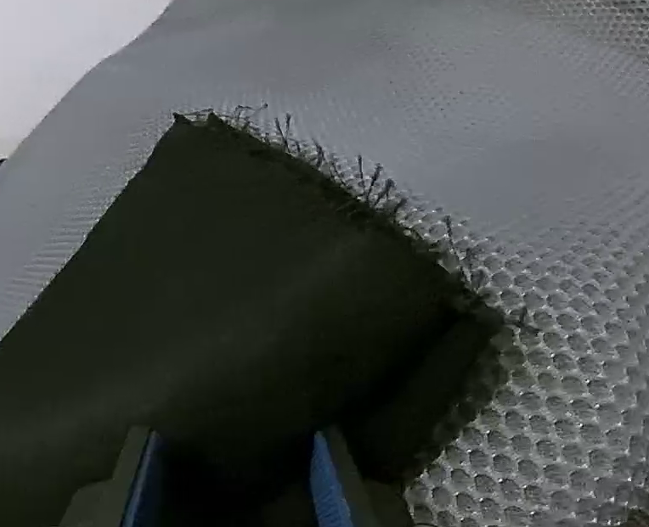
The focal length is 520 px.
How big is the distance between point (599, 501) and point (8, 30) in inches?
25.63

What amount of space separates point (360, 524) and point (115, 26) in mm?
625

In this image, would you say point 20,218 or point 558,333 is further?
point 20,218

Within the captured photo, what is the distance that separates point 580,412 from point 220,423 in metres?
0.086

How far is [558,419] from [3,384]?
0.224 meters

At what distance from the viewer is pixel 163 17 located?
1.800 feet

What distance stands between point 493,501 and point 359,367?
0.146 feet

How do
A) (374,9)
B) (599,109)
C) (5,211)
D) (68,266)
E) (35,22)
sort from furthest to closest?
1. (35,22)
2. (5,211)
3. (374,9)
4. (68,266)
5. (599,109)

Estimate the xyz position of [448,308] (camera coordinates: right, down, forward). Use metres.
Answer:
(0.031, 0.011, 0.127)

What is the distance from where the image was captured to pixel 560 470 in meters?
0.098

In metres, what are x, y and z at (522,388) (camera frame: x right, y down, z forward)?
(0.048, 0.028, 0.115)

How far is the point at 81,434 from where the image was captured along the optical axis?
0.485ft

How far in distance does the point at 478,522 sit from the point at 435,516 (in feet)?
0.034

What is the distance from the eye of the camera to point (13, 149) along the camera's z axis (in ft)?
1.752

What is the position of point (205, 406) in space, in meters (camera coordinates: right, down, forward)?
(-0.029, 0.036, 0.124)

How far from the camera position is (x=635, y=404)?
101 millimetres

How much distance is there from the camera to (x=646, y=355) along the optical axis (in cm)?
10.9

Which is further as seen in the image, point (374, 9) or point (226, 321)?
point (374, 9)

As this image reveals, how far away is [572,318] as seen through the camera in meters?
0.123

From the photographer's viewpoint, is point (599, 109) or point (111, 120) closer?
point (599, 109)

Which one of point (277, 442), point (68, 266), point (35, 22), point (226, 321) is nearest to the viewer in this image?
point (277, 442)

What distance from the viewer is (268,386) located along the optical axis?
4.79 inches

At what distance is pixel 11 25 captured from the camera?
0.476 m
